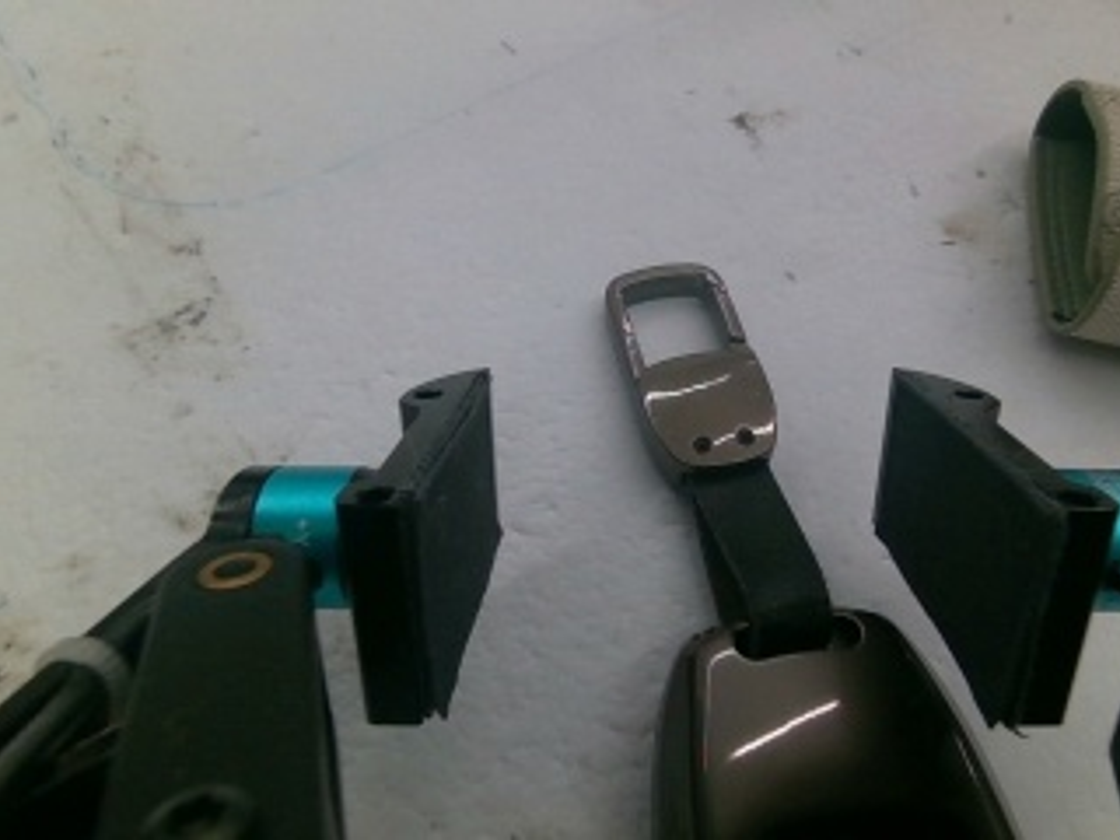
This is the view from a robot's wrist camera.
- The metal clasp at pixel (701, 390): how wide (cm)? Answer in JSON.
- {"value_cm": 2.0}
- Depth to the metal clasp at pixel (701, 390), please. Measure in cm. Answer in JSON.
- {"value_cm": 12.3}
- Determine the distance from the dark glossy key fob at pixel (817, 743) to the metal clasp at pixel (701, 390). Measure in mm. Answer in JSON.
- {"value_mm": 59}
